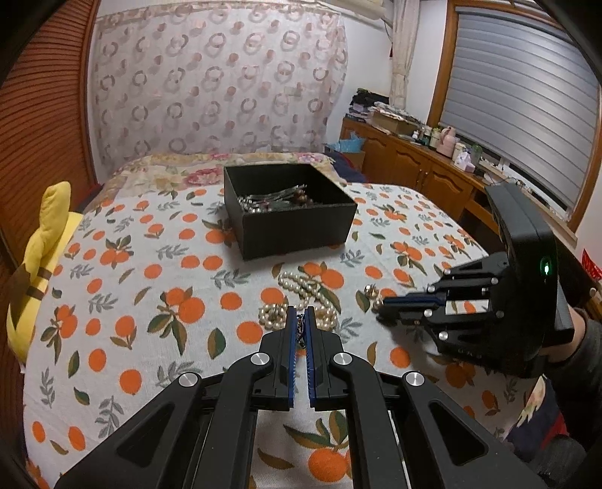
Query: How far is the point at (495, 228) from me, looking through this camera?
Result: 962 millimeters
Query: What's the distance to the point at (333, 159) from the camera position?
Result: 1436 millimeters
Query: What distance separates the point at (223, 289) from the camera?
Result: 205 millimeters
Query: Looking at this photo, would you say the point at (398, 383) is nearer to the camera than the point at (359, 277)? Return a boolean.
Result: true
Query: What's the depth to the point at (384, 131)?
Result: 1633 millimeters
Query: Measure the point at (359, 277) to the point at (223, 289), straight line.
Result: 140 millimeters
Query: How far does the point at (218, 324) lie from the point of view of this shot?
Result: 177 millimeters
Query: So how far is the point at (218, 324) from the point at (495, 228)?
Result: 1430 millimeters
